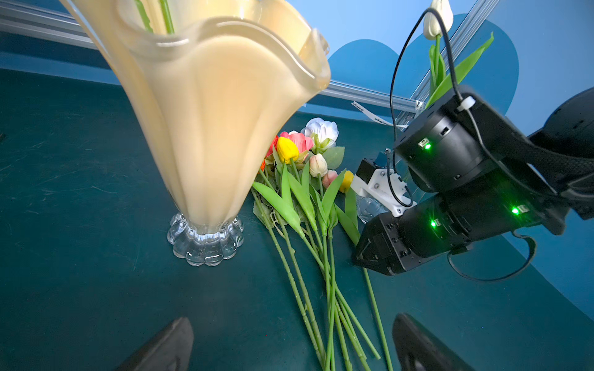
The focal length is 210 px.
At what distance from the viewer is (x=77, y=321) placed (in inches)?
7.06

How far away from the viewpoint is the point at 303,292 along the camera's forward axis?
0.258 meters

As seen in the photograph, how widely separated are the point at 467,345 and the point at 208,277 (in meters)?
0.364

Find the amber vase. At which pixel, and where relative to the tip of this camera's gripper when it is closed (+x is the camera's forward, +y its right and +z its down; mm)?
(218, 128), offset (21, -42, -86)

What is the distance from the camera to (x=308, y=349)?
8.88 inches

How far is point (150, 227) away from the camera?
24.5 cm

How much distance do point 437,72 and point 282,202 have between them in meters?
0.274

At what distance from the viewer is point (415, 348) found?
77 millimetres

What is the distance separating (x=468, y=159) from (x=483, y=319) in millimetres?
318

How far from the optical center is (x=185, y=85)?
8.9cm

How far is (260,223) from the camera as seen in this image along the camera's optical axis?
0.298 metres

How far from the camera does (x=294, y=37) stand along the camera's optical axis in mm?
148

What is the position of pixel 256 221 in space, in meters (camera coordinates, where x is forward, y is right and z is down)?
(0.298, -0.053, 0.033)

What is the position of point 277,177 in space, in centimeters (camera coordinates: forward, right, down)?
(32.5, -2.5, -2.8)

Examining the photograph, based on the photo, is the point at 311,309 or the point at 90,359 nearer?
the point at 90,359

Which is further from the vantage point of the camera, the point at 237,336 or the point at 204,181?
the point at 237,336

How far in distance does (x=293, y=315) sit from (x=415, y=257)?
15.1 cm

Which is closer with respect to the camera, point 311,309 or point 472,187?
point 472,187
